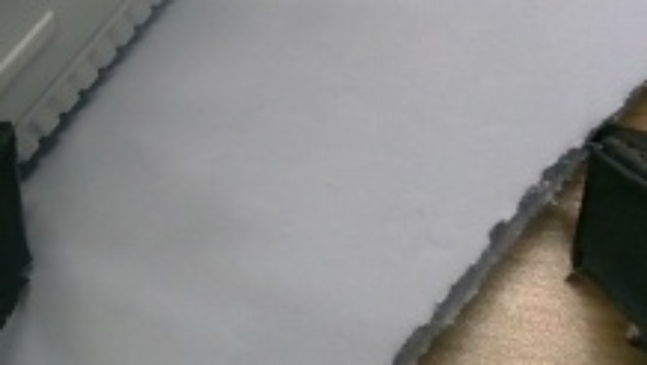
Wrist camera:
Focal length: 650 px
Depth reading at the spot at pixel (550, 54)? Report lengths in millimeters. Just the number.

104

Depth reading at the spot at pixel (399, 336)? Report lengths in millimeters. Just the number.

81

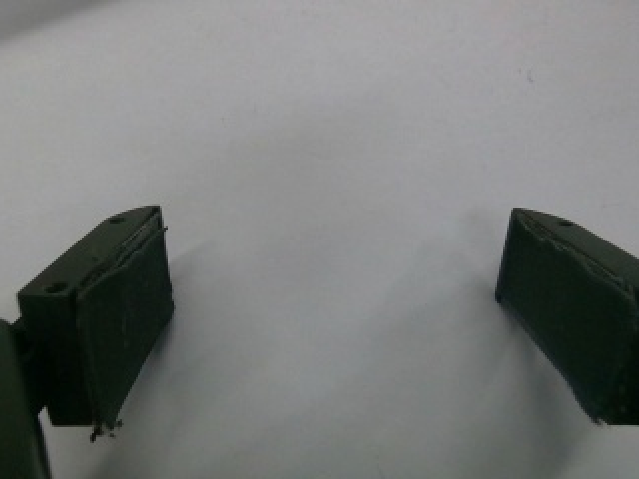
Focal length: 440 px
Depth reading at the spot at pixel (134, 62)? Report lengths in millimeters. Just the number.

141

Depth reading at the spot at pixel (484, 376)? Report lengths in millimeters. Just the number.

99

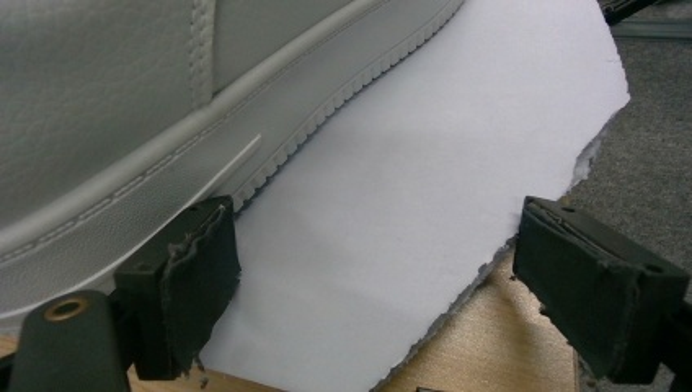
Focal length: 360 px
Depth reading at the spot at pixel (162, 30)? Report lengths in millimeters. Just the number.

66

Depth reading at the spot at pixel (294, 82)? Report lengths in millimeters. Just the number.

103

